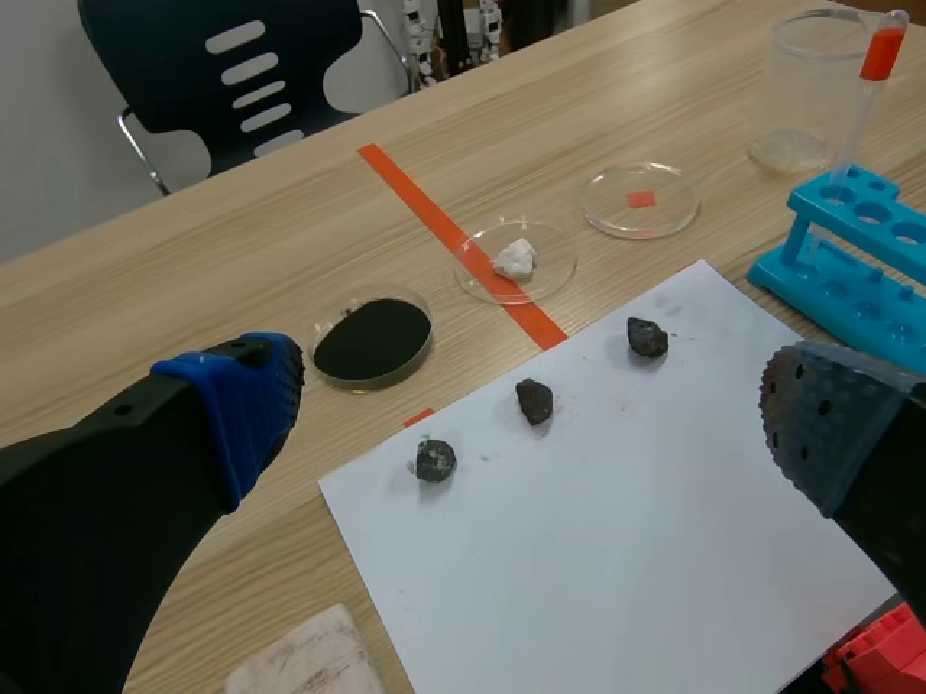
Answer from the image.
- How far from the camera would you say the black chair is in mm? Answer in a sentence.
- Its depth is about 1027 millimeters.
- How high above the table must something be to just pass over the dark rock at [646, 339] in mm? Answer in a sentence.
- Its top is 18 millimeters up.
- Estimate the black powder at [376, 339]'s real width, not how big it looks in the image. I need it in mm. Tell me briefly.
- Around 81 millimeters across.
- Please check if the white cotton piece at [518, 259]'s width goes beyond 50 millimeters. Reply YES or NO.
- NO
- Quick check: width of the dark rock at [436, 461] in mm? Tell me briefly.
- About 22 millimeters.
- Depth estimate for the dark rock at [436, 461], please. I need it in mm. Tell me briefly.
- Somewhere near 310 millimeters.
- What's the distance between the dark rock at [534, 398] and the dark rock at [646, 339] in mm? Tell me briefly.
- Approximately 80 millimeters.
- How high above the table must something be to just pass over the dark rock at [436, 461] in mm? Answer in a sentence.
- It reaches 23 millimeters.
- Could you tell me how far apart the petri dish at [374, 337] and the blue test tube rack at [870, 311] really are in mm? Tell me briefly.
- Just about 314 millimeters.
